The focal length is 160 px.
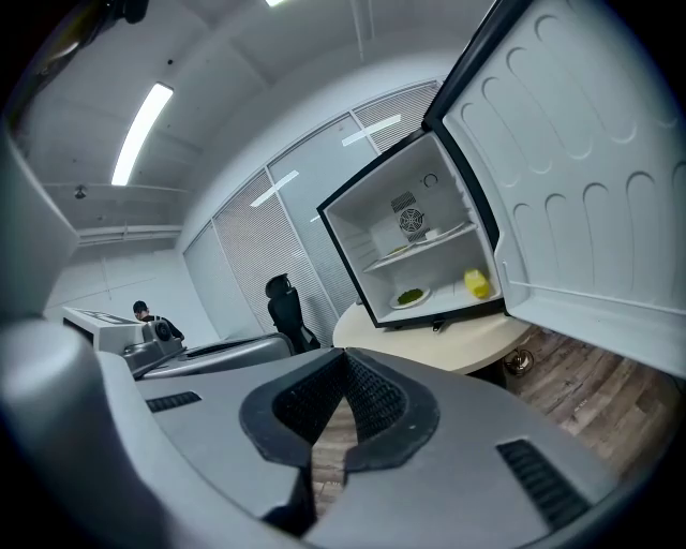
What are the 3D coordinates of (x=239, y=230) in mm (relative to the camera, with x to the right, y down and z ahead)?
(-1346, -516, 1827)

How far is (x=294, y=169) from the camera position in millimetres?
1557

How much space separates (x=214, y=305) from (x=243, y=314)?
2.227 ft

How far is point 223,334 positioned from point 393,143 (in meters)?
3.528

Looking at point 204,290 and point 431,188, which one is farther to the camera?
point 204,290

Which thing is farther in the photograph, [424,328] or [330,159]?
[330,159]

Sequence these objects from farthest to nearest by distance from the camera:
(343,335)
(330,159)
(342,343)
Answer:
(330,159) → (343,335) → (342,343)

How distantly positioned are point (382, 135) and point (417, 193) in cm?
135.8

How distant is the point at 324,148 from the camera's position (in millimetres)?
1456

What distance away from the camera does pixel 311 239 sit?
64.28 inches

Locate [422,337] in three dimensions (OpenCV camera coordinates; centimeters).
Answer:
(21.8, 18.8, 40.8)

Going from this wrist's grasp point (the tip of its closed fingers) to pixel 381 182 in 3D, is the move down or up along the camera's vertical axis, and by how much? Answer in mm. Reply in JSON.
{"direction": "up", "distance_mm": 323}

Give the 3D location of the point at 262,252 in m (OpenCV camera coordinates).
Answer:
(-0.984, -0.211, 1.795)

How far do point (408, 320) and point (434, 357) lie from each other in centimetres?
14.9

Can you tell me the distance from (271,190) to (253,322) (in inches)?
67.50

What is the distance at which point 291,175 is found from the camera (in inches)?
61.94

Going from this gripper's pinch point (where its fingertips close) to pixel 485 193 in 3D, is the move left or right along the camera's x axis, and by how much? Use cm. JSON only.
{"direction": "right", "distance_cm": 24.7}

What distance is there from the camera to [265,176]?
1639 millimetres

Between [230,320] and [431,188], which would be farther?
[230,320]

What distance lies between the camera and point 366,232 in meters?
0.636

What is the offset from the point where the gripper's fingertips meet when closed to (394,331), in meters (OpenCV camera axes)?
(0.174, 0.152, 0.399)

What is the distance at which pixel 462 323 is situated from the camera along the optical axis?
364mm

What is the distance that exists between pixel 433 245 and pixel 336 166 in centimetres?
149.0

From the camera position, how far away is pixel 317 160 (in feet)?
4.890

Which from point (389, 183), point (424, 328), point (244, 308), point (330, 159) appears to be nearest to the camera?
point (424, 328)

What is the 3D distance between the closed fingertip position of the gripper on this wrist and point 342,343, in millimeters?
545

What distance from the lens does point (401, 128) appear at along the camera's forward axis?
126.5 cm
